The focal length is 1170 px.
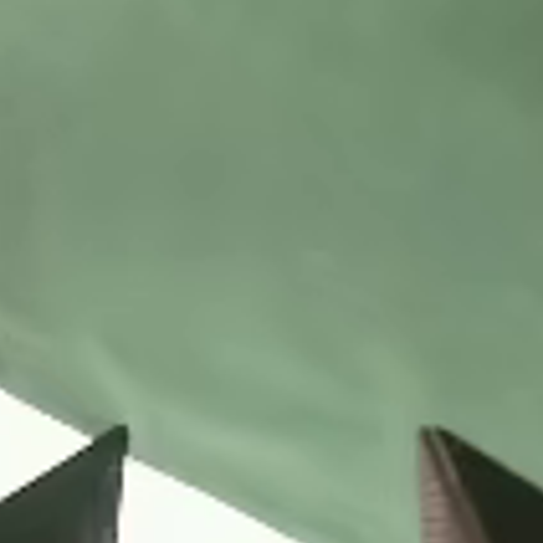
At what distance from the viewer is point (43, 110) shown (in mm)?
321

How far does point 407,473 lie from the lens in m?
0.275

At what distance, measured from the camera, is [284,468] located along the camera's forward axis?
309mm

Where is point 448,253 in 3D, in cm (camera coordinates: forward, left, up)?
(24.0, -3.6, 0.4)

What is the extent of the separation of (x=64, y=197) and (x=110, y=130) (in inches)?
1.38

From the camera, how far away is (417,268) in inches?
9.75

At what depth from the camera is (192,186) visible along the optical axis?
0.950ft

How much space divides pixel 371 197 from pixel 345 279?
0.023 metres

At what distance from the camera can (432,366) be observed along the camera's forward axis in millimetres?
255

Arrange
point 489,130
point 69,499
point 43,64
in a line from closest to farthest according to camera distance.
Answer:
point 69,499
point 489,130
point 43,64

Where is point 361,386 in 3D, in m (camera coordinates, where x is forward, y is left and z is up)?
(0.274, -0.021, -0.027)

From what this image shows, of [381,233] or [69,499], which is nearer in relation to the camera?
[69,499]

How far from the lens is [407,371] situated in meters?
0.261

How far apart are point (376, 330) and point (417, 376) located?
0.014m

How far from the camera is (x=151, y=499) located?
36.2 cm

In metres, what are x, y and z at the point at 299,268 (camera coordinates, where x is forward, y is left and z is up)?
(0.273, -0.007, 0.001)

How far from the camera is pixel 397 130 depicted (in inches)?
9.36

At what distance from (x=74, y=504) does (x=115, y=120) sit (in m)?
0.158

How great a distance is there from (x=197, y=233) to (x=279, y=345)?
0.035 m

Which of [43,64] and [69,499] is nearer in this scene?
[69,499]

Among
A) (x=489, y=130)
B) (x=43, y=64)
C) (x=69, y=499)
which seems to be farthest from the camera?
(x=43, y=64)

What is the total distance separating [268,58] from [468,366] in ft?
0.259

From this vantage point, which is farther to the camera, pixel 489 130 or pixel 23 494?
pixel 489 130
